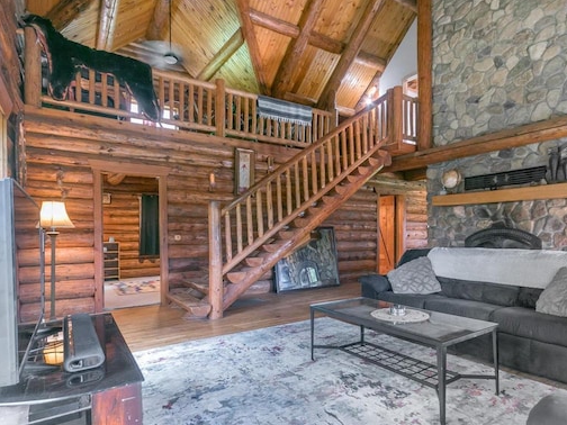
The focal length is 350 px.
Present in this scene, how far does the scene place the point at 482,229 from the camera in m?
5.26

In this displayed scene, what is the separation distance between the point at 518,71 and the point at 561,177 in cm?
173

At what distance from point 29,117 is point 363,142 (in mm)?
4748

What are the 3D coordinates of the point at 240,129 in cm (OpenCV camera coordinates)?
(-72, -139, 599)

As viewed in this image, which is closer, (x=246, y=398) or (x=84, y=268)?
(x=246, y=398)

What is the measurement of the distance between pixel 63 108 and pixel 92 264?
2.20m

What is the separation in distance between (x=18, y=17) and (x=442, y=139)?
617cm

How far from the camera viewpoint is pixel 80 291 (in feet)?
15.9

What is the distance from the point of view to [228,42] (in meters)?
7.37

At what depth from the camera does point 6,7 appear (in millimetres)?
3377

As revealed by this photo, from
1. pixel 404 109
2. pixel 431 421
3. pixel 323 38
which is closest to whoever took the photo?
pixel 431 421

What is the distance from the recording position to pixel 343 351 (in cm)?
314

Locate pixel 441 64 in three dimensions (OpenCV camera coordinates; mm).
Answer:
(2815, -2625, 6103)

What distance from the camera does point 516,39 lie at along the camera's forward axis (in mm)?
4993

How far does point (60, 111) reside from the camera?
15.5 ft

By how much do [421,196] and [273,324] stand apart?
6081 mm

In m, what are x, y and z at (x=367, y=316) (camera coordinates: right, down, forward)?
(0.64, 0.80, 2.64)

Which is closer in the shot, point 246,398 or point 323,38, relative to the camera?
point 246,398

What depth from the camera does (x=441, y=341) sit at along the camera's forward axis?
2.04 meters

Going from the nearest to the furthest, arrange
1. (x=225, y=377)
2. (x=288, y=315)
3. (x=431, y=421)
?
1. (x=431, y=421)
2. (x=225, y=377)
3. (x=288, y=315)

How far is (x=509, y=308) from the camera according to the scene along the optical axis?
303 cm

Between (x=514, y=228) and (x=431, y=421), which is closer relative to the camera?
(x=431, y=421)

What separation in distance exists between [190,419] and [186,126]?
4.29 meters
